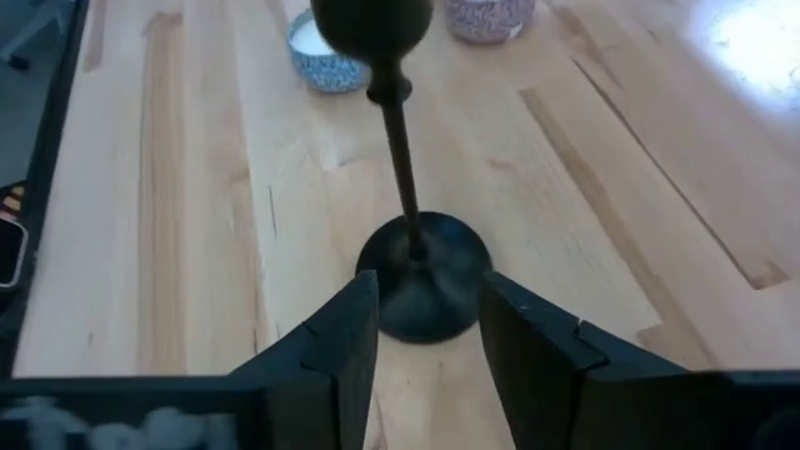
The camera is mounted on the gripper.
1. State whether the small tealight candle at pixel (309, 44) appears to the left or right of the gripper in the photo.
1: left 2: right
1
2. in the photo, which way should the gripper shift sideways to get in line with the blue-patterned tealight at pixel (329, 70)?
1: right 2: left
2
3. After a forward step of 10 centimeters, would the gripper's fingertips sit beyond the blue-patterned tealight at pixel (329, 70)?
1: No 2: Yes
1
